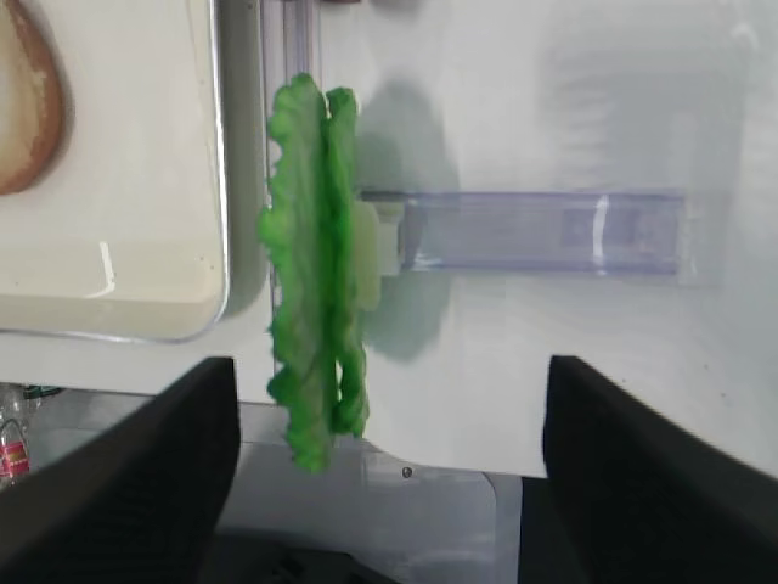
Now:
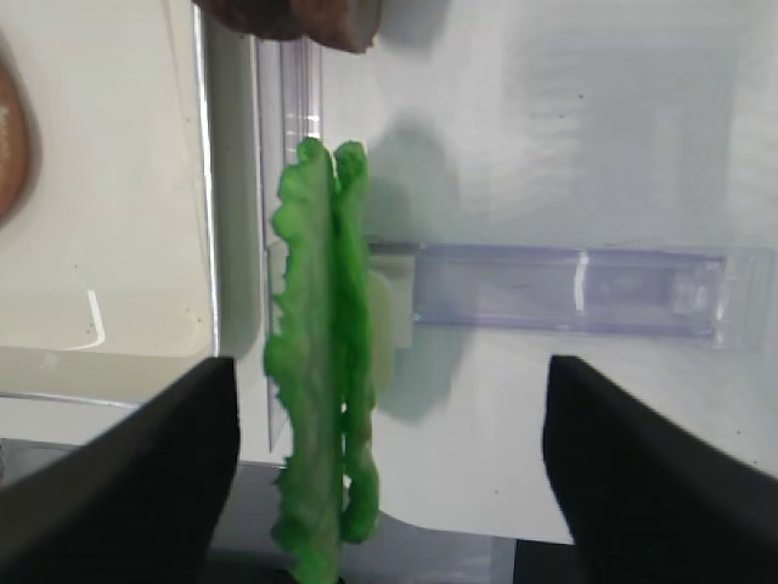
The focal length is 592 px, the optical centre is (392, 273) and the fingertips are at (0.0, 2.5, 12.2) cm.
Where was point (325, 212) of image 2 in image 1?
[314, 128]
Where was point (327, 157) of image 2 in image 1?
[319, 93]
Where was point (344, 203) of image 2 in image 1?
[332, 125]
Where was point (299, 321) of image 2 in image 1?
[288, 199]
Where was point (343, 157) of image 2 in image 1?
[333, 95]
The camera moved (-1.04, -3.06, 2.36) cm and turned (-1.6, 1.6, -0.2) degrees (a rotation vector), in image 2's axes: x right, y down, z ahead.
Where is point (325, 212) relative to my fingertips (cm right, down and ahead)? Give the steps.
Same point in image 1: (314, 128)
Lens distortion: small
Without the rotation = (314, 128) rotated by (1.6, -1.6, 0.2) degrees = (297, 109)
Shift in y = 109 - 212 = -103 px
Pixels from centre = 109 - 273 = -164 px
Depth = (focal length × move down - pixels from centre × move ahead) / shift = (592 × (-3.06) - (-164) × 2.36) / (-103) = (-1811.52 - (-387.04)) / (-103) = -1424.48 / (-103) = 13.8 cm
Right of the camera = (x - centre x) × depth / focal length = (325 - 392) × 13.8 / 592 = -1.6 cm
Down from the camera = (y - centre y) × depth / focal length = (212 - 273) × 13.8 / 592 = -1.4 cm
From the fingertips = (right, down, depth) - fingertips = (-1.6, -1.4, 13.8) - (0.0, 2.5, 12.2) = (-1.6, -3.9, 1.6) cm
Would the fingertips close on that exact spot? no
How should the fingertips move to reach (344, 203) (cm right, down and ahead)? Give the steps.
Same point in image 1: (332, 125)
Lens distortion: small
Without the rotation = (332, 125) rotated by (1.6, -1.6, 0.2) degrees = (315, 107)
Shift in y = 107 - 203 = -96 px
Pixels from centre = 107 - 273 = -166 px
Depth = (focal length × move down - pixels from centre × move ahead) / shift = (592 × (-3.06) - (-166) × 2.36) / (-96) = (-1811.52 - (-391.76)) / (-96) = -1419.76 / (-96) = 14.8 cm
Right of the camera = (x - centre x) × depth / focal length = (344 - 392) × 14.8 / 592 = -1.2 cm
Down from the camera = (y - centre y) × depth / focal length = (203 - 273) × 14.8 / 592 = -1.8 cm
From the fingertips = (right, down, depth) - fingertips = (-1.2, -1.8, 14.8) - (0.0, 2.5, 12.2) = (-1.2, -4.3, 2.6) cm
Would the fingertips close on that exact spot? no
